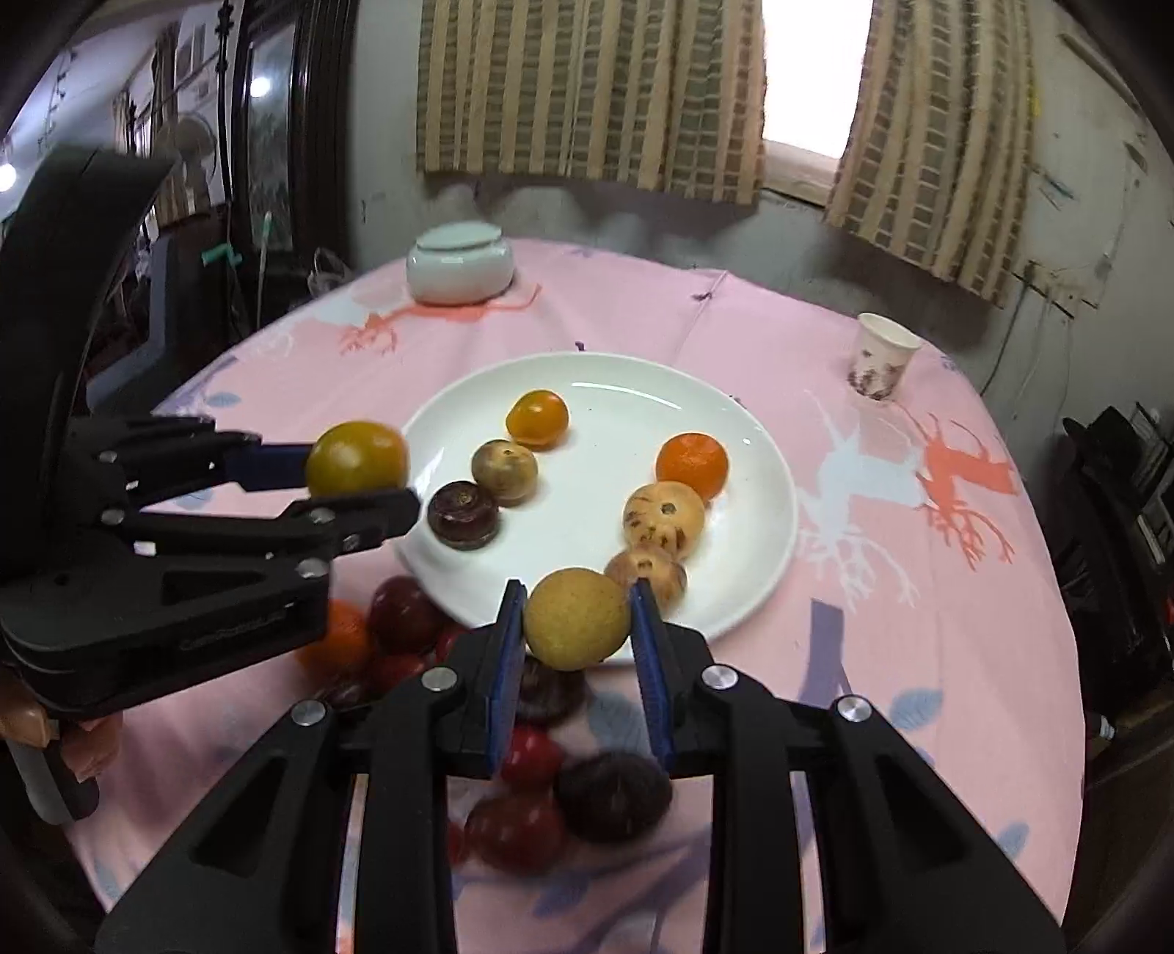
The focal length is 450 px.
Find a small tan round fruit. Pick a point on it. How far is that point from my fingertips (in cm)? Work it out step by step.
Where the fingertips would meet: at (584, 604), depth ~ 12.9 cm
Small tan round fruit: at (577, 617), depth ~ 11.0 cm
Ahead = object depth - fingertip depth = 11.0 - 12.9 = -1.9 cm
Right of the fingertips ~ -0.2 cm
Down from the fingertips ~ -0.2 cm
Distance = sqrt(ahead**2 + right**2 + down**2) = sqrt((-1.9)**2 + (-0.2)**2 + (-0.2)**2) = 1.9 cm
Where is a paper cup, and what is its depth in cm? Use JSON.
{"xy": [882, 349], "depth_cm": 35.8}
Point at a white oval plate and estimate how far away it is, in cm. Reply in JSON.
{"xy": [625, 405], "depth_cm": 35.0}
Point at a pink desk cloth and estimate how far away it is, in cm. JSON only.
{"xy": [919, 597], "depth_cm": 23.5}
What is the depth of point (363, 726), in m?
0.07
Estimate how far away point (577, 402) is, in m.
0.35
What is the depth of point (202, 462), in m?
0.12
